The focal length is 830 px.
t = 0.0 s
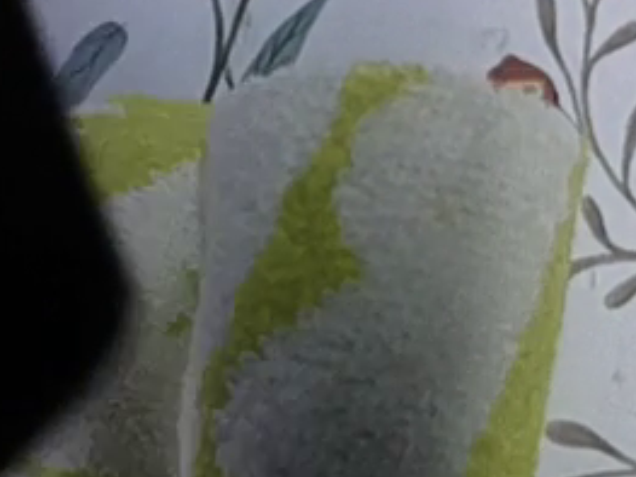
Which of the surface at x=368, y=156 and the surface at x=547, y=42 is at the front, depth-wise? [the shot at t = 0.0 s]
the surface at x=368, y=156
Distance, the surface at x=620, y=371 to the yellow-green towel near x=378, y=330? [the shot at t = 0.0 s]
0.048 metres
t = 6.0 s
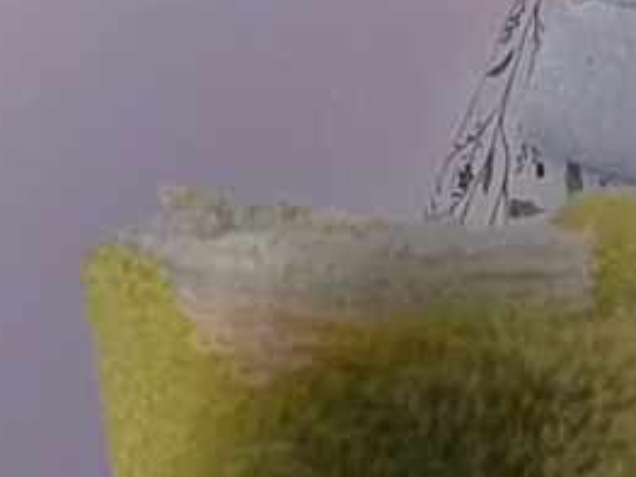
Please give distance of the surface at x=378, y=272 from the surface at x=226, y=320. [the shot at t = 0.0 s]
0.014 metres
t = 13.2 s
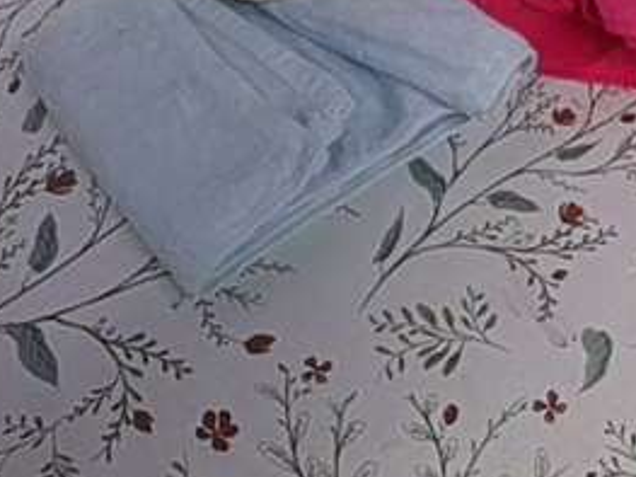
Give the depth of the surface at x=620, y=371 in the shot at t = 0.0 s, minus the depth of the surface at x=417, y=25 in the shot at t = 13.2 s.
-0.256 metres
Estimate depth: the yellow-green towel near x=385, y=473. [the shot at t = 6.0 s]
0.059 metres
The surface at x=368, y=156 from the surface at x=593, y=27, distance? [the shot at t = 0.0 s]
0.058 metres
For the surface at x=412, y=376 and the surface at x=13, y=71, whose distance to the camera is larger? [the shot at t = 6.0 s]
the surface at x=13, y=71
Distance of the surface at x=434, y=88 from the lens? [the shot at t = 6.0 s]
0.520 metres
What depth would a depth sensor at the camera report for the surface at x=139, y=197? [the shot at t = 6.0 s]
0.476 metres
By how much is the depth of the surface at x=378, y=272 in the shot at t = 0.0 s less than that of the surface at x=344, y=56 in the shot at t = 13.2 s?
0.311 metres
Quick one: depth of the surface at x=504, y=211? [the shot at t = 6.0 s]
0.468 metres
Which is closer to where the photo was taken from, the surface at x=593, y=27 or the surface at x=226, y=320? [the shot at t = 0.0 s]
the surface at x=226, y=320
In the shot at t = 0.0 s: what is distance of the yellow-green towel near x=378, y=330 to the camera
0.068 metres
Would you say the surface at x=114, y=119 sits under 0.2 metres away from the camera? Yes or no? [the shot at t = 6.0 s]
no
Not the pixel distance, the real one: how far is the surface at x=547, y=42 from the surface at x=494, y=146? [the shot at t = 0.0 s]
0.049 metres
